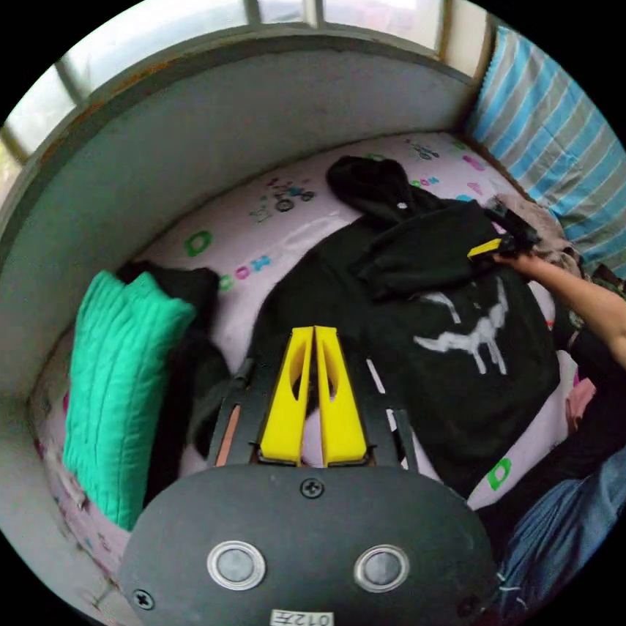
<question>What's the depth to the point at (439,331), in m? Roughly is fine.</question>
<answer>0.42m</answer>
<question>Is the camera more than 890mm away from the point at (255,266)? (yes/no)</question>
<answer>No</answer>
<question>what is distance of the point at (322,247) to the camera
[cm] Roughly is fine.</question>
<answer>48cm</answer>
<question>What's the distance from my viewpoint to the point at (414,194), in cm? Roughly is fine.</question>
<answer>53cm</answer>
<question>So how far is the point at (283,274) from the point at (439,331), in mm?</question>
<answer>388mm</answer>
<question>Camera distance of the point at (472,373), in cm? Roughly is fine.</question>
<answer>38cm</answer>
